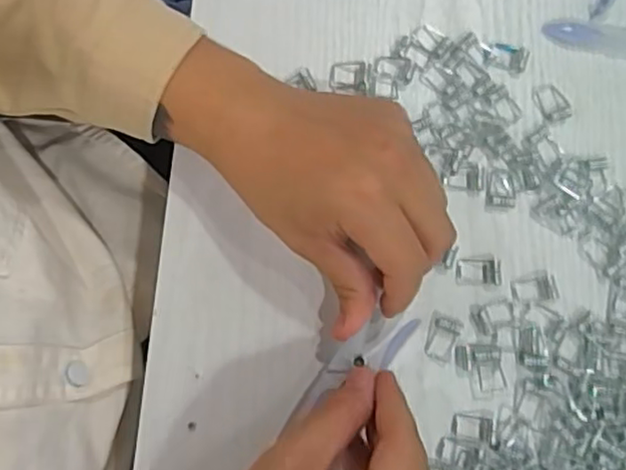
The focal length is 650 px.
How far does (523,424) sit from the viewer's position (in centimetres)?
37.7

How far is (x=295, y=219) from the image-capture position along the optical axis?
0.324m

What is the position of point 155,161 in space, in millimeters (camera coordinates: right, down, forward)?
(-117, -54, 452)

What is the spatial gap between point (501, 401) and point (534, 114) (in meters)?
0.167

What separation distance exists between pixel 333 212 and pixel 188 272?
0.106 metres

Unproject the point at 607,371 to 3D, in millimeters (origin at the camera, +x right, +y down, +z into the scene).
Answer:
(154, 70, 384)

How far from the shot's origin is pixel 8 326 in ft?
1.103

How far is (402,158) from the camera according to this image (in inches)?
12.45

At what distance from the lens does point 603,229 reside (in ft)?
1.307

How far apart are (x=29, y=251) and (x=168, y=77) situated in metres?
0.131

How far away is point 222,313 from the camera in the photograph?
366 mm

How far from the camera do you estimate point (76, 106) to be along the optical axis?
1.174ft

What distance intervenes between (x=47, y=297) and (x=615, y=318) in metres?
0.320

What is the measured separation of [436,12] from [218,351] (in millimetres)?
246

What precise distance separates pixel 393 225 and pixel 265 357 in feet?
0.358

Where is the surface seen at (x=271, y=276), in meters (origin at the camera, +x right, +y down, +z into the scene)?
(-0.027, 0.022, 0.372)

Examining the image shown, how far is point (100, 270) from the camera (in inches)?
16.64

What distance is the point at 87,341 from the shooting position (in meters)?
0.399
